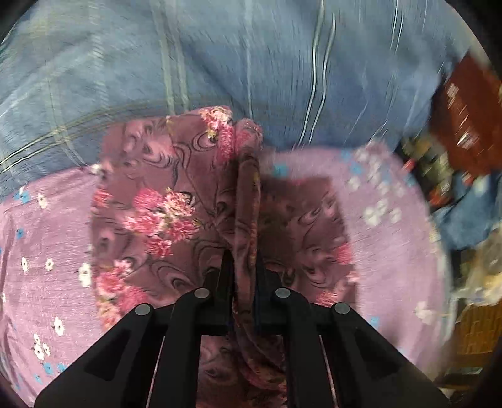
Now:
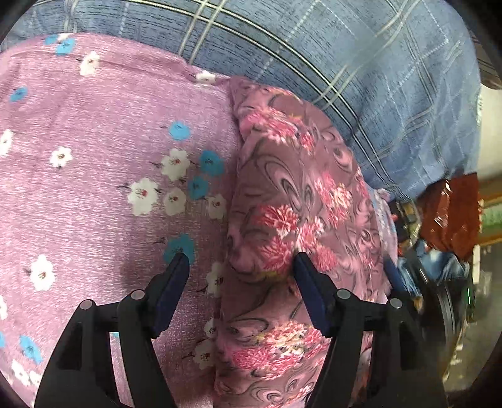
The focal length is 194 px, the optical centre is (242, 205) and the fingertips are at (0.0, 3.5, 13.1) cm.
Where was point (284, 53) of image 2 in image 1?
[112, 116]
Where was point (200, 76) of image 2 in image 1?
[95, 171]
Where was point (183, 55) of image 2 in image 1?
[79, 164]
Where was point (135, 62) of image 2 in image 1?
[59, 187]
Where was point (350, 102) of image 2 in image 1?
[207, 90]
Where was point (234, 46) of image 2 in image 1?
[90, 141]
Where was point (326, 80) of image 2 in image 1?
[160, 98]
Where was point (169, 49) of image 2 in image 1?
[71, 165]
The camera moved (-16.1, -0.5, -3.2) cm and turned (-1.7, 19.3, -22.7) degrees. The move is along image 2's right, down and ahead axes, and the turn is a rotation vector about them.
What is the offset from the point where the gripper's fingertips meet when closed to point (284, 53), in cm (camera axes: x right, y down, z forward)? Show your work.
Same point in image 1: (112, 116)
Lens distortion: too large to triangulate
Estimated depth ≈ 13.2 cm
Right of the camera ≈ 3.8 cm
Down from the camera ≈ -13.8 cm
From the fingertips = (right, down, depth) - fingertips = (3.8, -13.8, 13.2) - (0.0, 3.5, 13.1) = (3.8, -17.3, 0.1) cm
Between the fingers? no
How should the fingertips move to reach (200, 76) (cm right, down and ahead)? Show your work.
Same point in image 1: (95, 171)
Lens distortion: too large to triangulate
Estimated depth ≈ 14.9 cm
Right of the camera ≈ -4.0 cm
Down from the camera ≈ -12.1 cm
From the fingertips = (right, down, depth) - fingertips = (-4.0, -12.1, 14.9) - (0.0, 3.5, 13.1) = (-4.0, -15.6, 1.8) cm
Between the fingers? no
